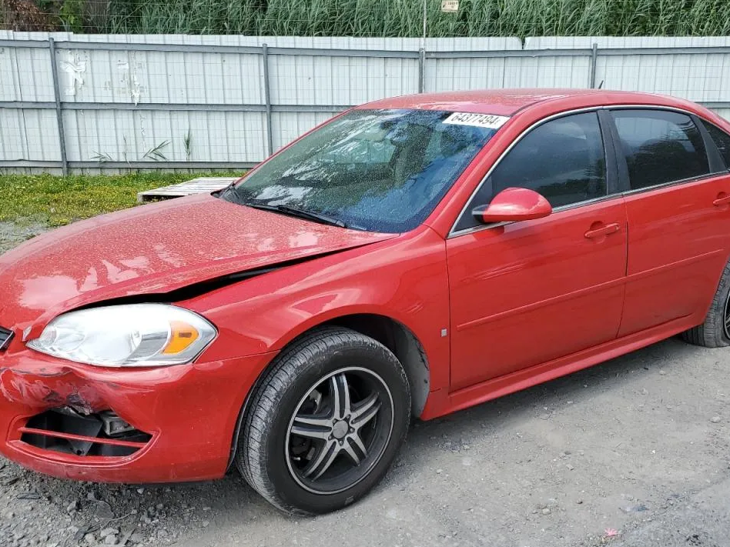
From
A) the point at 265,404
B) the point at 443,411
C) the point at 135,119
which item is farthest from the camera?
the point at 135,119

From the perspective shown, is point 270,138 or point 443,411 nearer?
point 443,411

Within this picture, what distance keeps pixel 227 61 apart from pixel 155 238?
9079 mm

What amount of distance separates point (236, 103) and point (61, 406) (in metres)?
9.79

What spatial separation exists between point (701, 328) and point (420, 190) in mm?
2316

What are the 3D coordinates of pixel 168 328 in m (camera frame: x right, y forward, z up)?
(-0.66, 2.65, -0.19)

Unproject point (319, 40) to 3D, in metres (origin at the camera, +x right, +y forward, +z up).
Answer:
(-0.69, 11.98, 3.56)

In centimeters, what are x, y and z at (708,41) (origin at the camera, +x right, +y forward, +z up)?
(558, 1246, 378)

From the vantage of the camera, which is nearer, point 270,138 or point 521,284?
point 521,284

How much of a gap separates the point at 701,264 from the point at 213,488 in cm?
290

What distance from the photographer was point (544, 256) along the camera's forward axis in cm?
351

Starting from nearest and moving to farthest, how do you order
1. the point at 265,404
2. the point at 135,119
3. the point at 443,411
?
the point at 265,404 → the point at 443,411 → the point at 135,119

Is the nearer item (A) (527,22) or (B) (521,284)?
(B) (521,284)

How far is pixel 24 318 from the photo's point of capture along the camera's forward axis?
279 centimetres

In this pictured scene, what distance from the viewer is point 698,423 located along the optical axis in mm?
3745

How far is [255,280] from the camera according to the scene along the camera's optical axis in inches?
112

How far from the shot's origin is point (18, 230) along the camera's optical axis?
830cm

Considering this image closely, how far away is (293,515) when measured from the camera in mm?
2967

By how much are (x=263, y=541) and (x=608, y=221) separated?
2193mm

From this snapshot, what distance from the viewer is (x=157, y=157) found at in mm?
12060

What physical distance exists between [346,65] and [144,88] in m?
3.05

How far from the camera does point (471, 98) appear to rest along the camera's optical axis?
3.99m

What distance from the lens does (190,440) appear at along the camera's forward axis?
2.68 m
